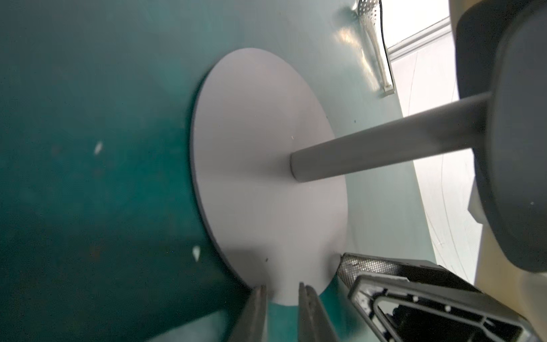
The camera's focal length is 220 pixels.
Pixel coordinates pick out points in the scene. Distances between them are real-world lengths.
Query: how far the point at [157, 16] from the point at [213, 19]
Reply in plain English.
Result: The distance of the point at [157, 16] from the point at [213, 19] is about 2.9 cm.
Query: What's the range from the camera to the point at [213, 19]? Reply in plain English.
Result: The depth of the point at [213, 19] is 11.0 cm.
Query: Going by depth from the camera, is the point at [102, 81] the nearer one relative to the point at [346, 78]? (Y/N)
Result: Y
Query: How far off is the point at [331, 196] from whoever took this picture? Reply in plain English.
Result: In camera coordinates, the point at [331, 196] has a depth of 16.3 cm.
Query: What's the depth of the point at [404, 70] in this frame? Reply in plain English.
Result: The distance between the camera and the point at [404, 70] comes out to 62.7 cm.
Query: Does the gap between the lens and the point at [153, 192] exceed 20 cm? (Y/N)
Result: N
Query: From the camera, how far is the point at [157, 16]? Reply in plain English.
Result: Measured from the camera, the point at [157, 16] is 8.8 cm away.
